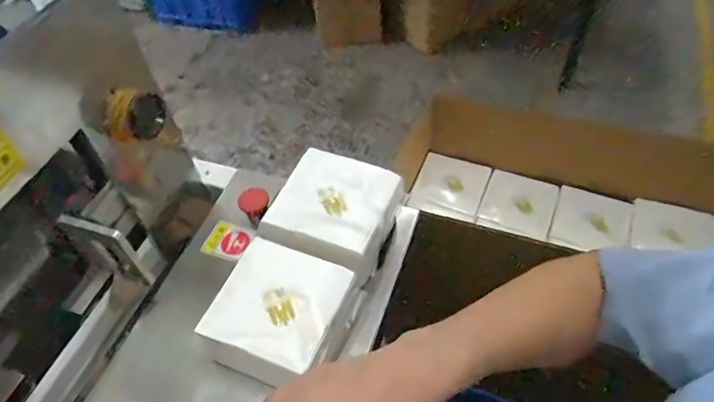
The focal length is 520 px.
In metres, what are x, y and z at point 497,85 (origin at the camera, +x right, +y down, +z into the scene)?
(0.243, -0.199, 0.895)

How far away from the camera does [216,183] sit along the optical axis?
0.713m

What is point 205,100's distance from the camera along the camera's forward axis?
1.885 metres

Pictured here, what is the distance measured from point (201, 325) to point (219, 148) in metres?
1.497

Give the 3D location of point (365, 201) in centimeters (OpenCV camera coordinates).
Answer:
(0.9, 0.1, 56.1)

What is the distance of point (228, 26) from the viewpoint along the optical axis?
2.456m

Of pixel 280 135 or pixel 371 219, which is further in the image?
pixel 280 135

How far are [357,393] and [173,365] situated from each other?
415 millimetres

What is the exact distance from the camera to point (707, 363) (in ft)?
1.068

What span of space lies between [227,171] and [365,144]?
46.25 inches

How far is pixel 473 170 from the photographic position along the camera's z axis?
0.917 metres

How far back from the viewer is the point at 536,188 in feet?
3.001

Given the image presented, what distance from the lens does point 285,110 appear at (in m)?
1.898

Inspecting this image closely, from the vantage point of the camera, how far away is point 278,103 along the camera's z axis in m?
1.911

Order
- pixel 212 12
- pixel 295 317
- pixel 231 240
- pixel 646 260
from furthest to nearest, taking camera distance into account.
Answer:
pixel 212 12, pixel 231 240, pixel 295 317, pixel 646 260

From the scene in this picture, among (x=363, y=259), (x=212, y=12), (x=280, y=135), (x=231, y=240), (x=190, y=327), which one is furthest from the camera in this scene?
(x=212, y=12)

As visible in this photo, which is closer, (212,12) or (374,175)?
(374,175)

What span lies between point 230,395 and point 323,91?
1356 mm

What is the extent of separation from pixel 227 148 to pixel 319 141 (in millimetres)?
344

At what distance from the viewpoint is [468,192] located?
0.885 metres

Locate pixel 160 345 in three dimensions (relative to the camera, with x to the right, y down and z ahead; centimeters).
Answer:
(-25.8, 19.0, 67.7)

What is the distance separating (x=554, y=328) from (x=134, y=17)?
7.855ft

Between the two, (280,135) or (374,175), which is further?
(280,135)
